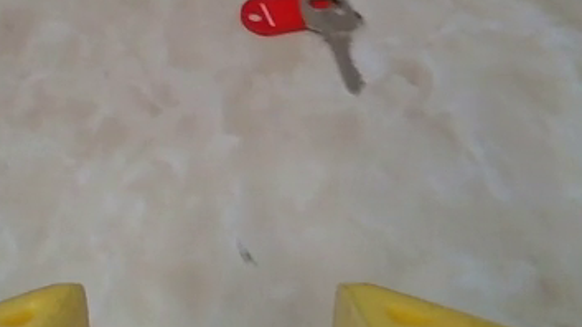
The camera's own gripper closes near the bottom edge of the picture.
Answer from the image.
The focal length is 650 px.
How far are the pincers' tips from the thin silver blade at (342, 52) in m? No need to be exact.
The distance from the fingertips to the thin silver blade at (342, 52) is 0.20 m.

